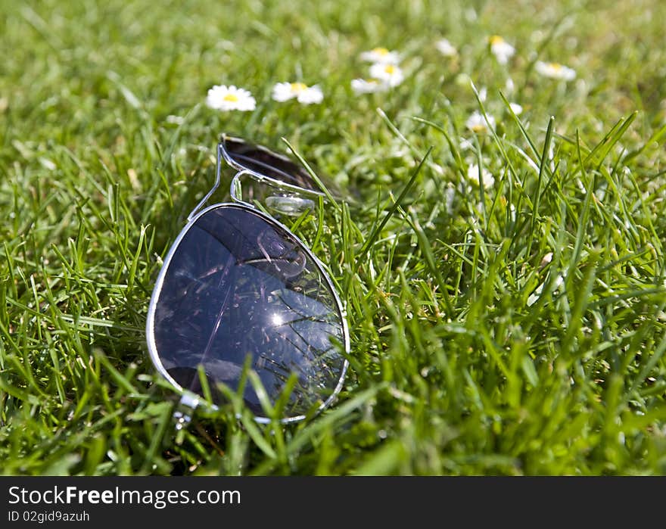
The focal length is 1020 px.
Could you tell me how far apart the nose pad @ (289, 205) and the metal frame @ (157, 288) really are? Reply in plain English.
About 6.5 centimetres.
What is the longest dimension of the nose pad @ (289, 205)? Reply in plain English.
Roughly 1.6 centimetres at its longest.
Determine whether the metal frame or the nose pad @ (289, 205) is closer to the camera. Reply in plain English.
Pretty sure it's the metal frame.
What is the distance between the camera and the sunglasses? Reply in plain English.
Looks like 30.6 centimetres.
